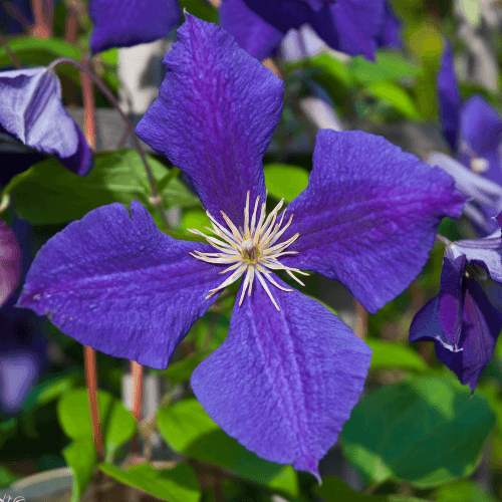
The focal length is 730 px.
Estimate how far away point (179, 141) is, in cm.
18.0
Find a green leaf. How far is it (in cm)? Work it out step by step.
Position in the image: (90, 190)
Endpoints: (4, 192), (177, 180)
Apparent size = √((177 − 4)² + (192 − 180)²) = 173 px
True size ≈ 5.2 cm
Distance = focal length × true size ÷ apparent size = 730 × 5.2 ÷ 173 = 21.9 cm
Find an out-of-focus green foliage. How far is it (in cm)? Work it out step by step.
Position in the image: (419, 432)
Endpoints: (342, 444), (493, 420)
Apparent size = √((493 − 342)² + (444 − 420)²) = 153 px
True size ≈ 5.5 cm
Distance = focal length × true size ÷ apparent size = 730 × 5.5 ÷ 153 = 26.2 cm
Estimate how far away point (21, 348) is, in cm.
29.4
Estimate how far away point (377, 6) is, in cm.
22.3
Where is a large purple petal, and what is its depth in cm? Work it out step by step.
Position in the image: (215, 116)
Endpoints: (199, 20), (235, 223)
Apparent size = √((235 − 199)² + (223 − 20)²) = 206 px
True size ≈ 5.1 cm
Distance = focal length × true size ÷ apparent size = 730 × 5.1 ÷ 206 = 18.1 cm
